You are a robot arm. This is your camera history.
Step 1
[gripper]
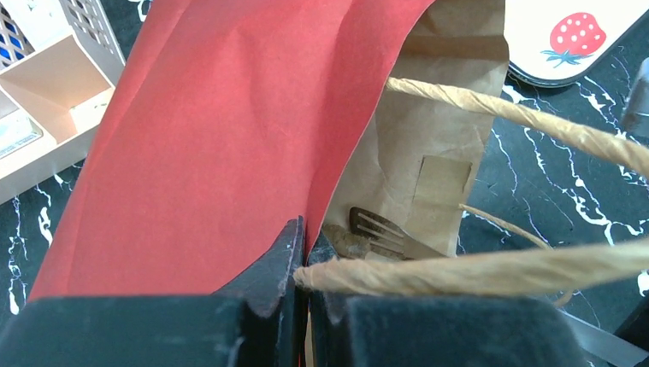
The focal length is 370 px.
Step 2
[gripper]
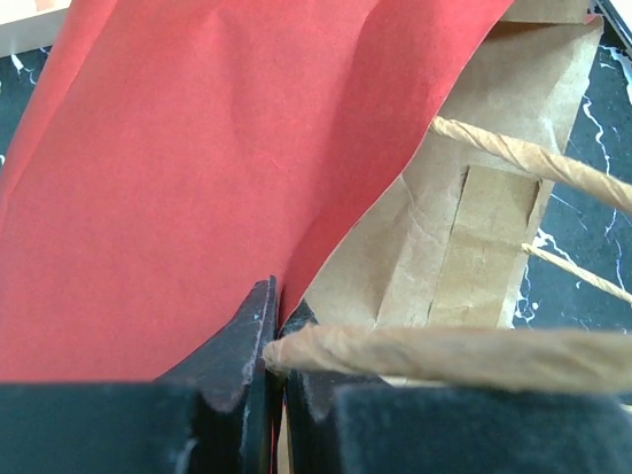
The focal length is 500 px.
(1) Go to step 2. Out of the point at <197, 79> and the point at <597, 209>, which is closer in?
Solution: The point at <197, 79>.
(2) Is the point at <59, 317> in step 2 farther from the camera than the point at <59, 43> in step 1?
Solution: No.
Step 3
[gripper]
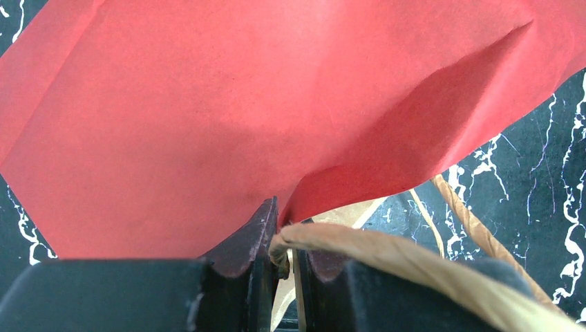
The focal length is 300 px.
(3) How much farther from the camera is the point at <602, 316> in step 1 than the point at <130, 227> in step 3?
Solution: 8.4 cm.
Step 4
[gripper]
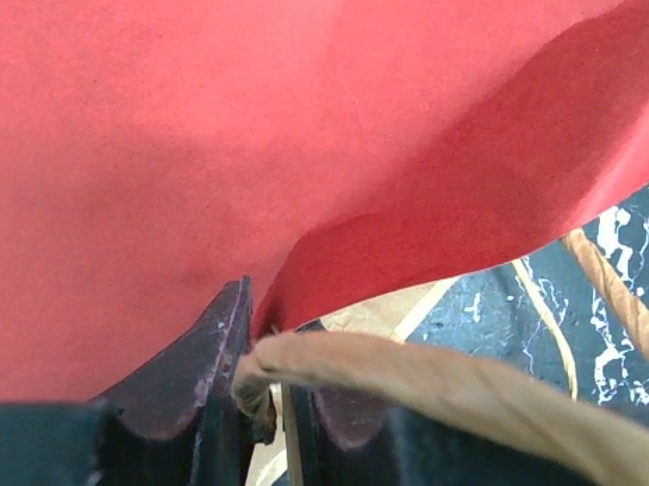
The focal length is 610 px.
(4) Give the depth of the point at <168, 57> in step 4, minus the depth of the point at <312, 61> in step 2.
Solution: 4.7 cm.
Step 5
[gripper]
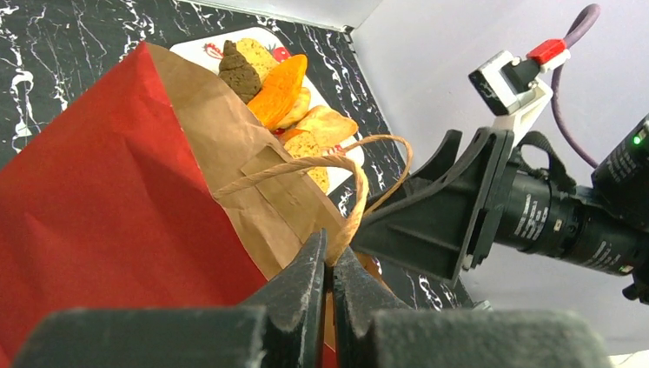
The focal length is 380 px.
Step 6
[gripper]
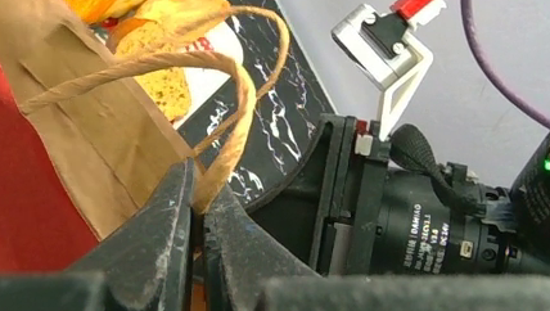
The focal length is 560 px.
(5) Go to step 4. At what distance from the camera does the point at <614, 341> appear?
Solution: ~35.0 cm.
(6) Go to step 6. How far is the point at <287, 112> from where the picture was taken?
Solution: ~77.2 cm.
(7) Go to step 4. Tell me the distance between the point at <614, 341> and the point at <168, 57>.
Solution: ~28.4 cm.
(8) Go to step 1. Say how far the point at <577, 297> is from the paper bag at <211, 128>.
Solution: ~33.8 cm.
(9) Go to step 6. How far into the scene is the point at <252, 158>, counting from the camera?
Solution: ~69.1 cm.
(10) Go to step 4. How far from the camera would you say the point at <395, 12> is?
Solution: ~21.0 cm.
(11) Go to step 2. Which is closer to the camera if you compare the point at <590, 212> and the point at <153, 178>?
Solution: The point at <153, 178>.
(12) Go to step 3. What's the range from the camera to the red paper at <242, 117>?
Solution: ~22.7 cm.
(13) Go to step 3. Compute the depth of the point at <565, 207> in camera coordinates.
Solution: ~32.9 cm.
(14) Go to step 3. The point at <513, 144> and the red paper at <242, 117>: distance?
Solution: ~29.3 cm.
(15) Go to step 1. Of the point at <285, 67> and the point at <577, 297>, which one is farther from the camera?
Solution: The point at <577, 297>.
